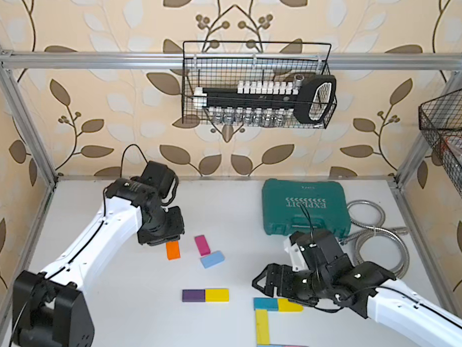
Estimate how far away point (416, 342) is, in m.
0.518
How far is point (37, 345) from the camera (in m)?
0.499
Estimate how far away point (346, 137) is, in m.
1.134
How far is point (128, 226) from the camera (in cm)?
58.5
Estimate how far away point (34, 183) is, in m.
1.194
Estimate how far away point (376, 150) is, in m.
1.181
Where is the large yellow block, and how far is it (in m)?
(218, 294), 0.946 m
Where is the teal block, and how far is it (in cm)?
(258, 304), 95.4 cm
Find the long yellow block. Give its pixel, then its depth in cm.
(263, 315), 91.9 cm
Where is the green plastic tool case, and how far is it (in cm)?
(290, 207), 109.0 cm
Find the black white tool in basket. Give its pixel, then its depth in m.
(312, 98), 0.852 m
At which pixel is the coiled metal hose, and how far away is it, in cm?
(383, 245), 104.7 cm
